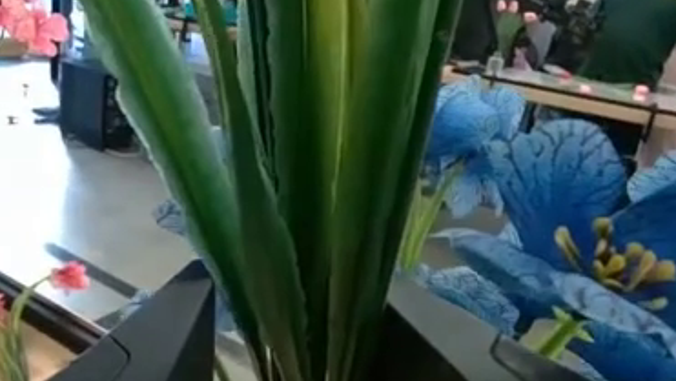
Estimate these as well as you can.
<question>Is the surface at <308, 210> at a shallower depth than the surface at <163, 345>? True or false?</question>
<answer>false</answer>
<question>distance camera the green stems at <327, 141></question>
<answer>0.09 m</answer>
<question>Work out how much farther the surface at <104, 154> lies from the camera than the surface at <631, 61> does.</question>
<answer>0.53 m</answer>
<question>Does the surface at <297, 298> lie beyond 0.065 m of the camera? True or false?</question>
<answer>true</answer>
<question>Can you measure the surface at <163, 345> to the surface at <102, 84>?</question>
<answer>3.52 m</answer>
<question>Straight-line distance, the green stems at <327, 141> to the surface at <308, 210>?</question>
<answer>0.01 m</answer>
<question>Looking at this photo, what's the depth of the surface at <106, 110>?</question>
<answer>3.33 m</answer>
